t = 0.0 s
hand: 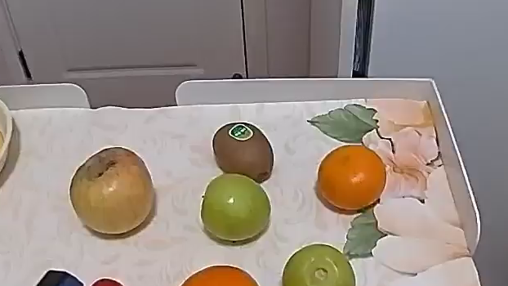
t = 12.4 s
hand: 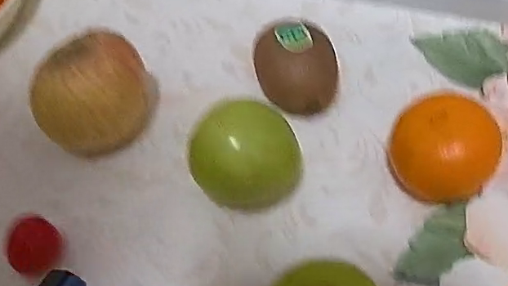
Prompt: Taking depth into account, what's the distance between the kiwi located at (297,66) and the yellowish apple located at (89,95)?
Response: About 11.4 centimetres.

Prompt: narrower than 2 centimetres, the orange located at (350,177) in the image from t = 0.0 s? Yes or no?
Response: No.

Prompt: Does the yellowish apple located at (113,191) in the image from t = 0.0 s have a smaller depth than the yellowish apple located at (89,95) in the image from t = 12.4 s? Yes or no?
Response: No.

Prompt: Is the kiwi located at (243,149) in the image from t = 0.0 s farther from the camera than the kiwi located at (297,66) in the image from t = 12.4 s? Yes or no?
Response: Yes.

